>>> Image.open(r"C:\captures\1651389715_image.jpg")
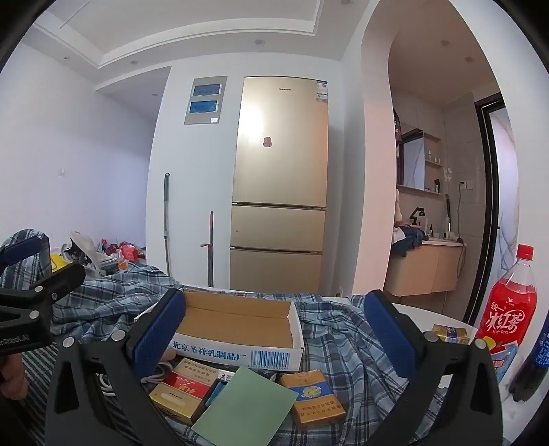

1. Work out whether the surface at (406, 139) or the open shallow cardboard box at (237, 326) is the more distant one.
the surface at (406, 139)
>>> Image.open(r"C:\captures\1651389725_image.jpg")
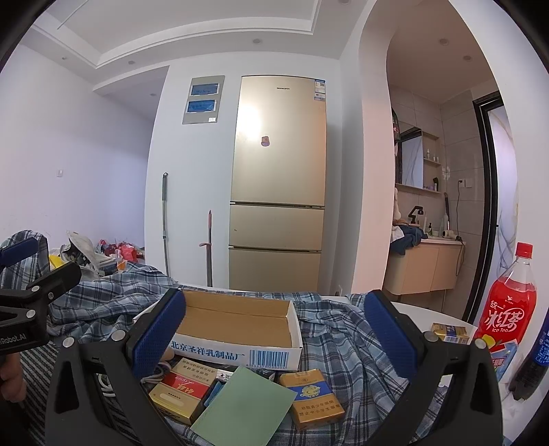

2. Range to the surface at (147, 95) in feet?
7.0 feet
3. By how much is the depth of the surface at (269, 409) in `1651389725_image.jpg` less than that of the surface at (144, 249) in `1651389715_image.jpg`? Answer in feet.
10.2 feet
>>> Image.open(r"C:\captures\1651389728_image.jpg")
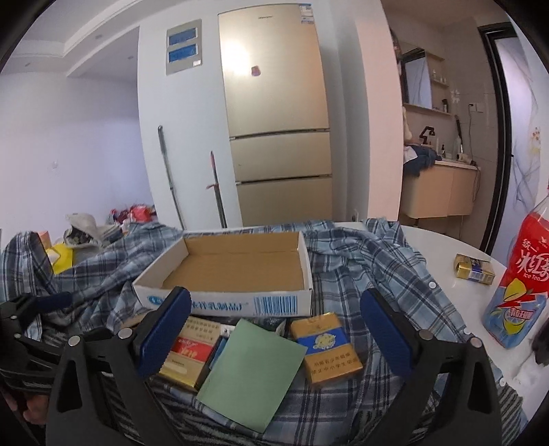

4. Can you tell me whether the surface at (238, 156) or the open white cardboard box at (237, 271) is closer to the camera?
the open white cardboard box at (237, 271)
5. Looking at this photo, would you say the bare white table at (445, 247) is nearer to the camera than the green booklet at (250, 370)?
nope
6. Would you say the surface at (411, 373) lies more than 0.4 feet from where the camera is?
nope
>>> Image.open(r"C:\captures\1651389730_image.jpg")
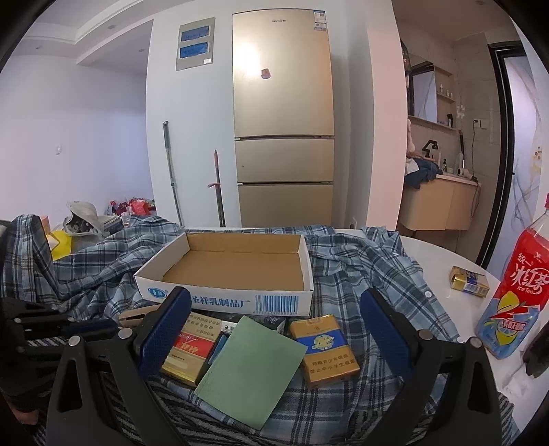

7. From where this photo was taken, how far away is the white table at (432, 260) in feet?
1.2 feet
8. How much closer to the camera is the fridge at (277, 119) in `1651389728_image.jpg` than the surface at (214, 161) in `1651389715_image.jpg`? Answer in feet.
2.2 feet
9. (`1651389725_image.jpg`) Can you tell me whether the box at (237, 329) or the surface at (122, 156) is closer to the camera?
the box at (237, 329)
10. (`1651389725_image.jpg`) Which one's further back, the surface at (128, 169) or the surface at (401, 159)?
the surface at (128, 169)
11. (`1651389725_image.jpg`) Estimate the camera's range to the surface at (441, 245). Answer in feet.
4.0 feet
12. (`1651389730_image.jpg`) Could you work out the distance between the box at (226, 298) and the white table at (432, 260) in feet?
1.4 feet
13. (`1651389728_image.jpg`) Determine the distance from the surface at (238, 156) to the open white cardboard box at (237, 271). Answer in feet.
2.8 feet
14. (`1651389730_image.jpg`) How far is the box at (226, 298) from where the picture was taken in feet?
0.8 feet
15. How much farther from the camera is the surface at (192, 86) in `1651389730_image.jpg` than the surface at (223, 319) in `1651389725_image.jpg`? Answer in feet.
3.1 feet
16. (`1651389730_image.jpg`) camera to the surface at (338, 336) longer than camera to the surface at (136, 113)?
nope
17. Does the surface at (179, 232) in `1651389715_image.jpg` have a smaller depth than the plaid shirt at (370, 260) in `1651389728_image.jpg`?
nope
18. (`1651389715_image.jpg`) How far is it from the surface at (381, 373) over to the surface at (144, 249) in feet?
12.8 feet
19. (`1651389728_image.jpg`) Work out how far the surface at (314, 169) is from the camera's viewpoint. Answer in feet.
3.5 feet
